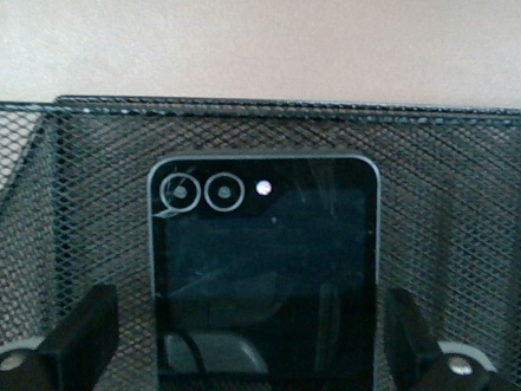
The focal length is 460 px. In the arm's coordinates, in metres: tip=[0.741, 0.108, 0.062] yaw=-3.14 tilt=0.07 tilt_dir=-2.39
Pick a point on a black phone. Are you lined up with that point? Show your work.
Black phone: at (265, 238)
Going straight down, the gripper lands at: (255, 299)
Gap right in the image ≈ 0.003 m
Gap up in the image ≈ 0.028 m
Image right, in the arm's axes = (cos(yaw), sin(yaw)) = (cos(-3.14), sin(-3.14)) = (-1.000, -0.002)
Image up, in the arm's axes = (-sin(yaw), cos(yaw)) = (0.002, -1.000)
Move = gap right × image right + gap up × image up = 0.003 × (-1.000, -0.002) + 0.028 × (0.002, -1.000) = (-0.003, -0.028) m
New position = tip + move = (0.741, 0.108) + (-0.003, -0.028) = (0.738, 0.080) m
Distance to move = √((-0.003)² + (-0.028)²) = 0.028 m
Lined up (within 0.02 m)? 0.028 ≥ 0.02, so no
